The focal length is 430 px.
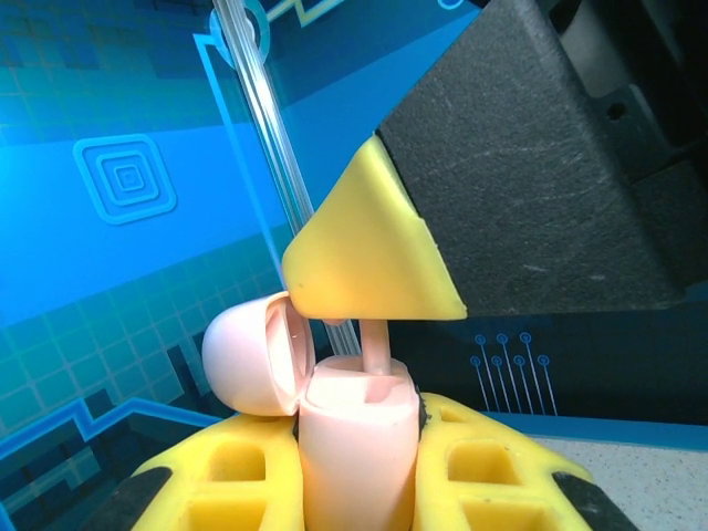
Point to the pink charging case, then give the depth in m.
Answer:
(354,426), 0.061 m

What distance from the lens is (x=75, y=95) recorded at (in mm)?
547

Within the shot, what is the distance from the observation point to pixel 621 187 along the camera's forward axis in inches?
2.54

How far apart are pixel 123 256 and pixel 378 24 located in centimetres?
48.5

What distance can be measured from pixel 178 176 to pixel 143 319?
0.715 feet

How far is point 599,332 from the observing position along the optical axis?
23.51 inches

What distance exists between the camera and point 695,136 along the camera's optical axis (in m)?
0.07

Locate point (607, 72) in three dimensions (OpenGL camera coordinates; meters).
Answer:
(0.045, 0.034, -0.075)

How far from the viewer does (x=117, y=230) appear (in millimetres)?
564

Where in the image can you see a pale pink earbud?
(375, 345)

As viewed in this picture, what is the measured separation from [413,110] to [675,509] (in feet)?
1.92

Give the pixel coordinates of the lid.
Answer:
[237,360]

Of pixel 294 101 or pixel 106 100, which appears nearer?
pixel 106 100

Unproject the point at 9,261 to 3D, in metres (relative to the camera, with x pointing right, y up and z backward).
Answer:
(-0.380, 0.004, -0.470)

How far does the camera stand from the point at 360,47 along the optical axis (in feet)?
2.14

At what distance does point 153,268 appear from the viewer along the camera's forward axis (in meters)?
0.59

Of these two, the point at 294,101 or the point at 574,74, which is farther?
the point at 294,101

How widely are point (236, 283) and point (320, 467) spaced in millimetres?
659

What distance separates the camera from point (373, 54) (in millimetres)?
644

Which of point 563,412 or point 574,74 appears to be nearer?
point 574,74
